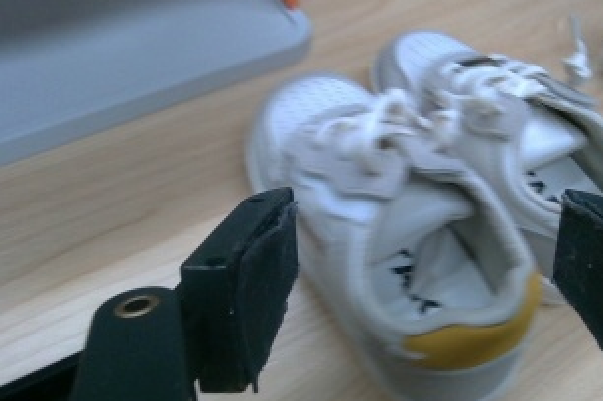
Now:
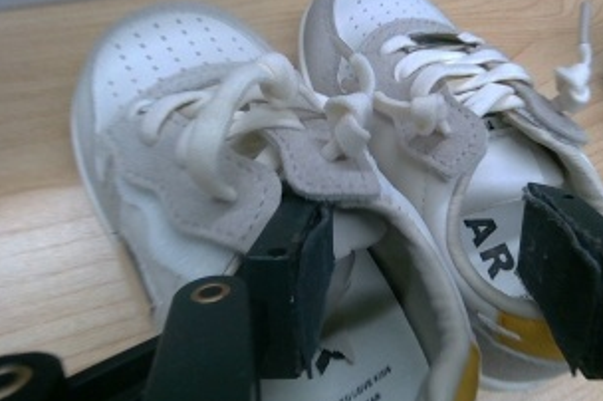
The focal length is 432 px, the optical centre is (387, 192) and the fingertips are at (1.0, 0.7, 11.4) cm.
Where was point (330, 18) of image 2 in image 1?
[396, 64]
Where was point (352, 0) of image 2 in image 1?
[407, 49]
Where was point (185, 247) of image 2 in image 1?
[349, 203]
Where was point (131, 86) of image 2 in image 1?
[293, 122]
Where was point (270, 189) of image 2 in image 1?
[402, 166]
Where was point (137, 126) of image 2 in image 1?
[309, 139]
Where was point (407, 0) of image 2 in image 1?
[444, 42]
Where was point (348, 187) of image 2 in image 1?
[445, 165]
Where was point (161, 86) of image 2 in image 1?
[313, 119]
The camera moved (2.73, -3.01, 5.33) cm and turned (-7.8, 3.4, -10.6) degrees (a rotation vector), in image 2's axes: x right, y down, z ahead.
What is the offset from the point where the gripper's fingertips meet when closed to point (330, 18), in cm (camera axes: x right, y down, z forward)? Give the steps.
Same point in image 1: (396, 64)
Lens distortion: small
Corrected for the turn = (396, 64) rotated by (7.8, -3.4, 10.6) degrees = (400, -1)
Disparity in x = 400 - 330 = 70 px
Pixels from centre = 400 - 387 = 13 px
Depth = (focal length * move right - pixels from centre * move ahead) / disparity = (432 * 2.73 - 13 * 5.33) / 70 = (1179.36 - 69.29) / 70 = 1110.07 / 70 = 15.9 cm
Right of the camera = (x - centre x) * depth / focal length = (330 - 387) * 15.9 / 432 = -2.1 cm
Down from the camera = (y - centre y) * depth / focal length = (18 - 192) * 15.9 / 432 = -6.4 cm
From the fingertips = (right, down, depth) - fingertips = (-2.1, -6.4, 15.9) - (1.0, 0.7, 11.4) = (-3.1, -7.1, 4.5) cm
Between the fingers? no
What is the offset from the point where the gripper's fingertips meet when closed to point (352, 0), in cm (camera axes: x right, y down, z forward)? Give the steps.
Same point in image 1: (407, 49)
Lens distortion: small
Corrected for the turn = (407, 49) rotated by (7.8, -3.4, 10.6) degrees = (415, -15)
Disparity in x = 415 - 352 = 63 px
Pixels from centre = 415 - 387 = 28 px
Depth = (focal length * move right - pixels from centre * move ahead) / disparity = (432 * 2.73 - 28 * 5.33) / 63 = (1179.36 - 149.24) / 63 = 1030.12 / 63 = 16.4 cm
Right of the camera = (x - centre x) * depth / focal length = (352 - 387) * 16.4 / 432 = -1.3 cm
Down from the camera = (y - centre y) * depth / focal length = (0 - 192) * 16.4 / 432 = -7.3 cm
From the fingertips = (right, down, depth) - fingertips = (-1.3, -7.3, 16.4) - (1.0, 0.7, 11.4) = (-2.3, -8.0, 5.0) cm
Between the fingers? no
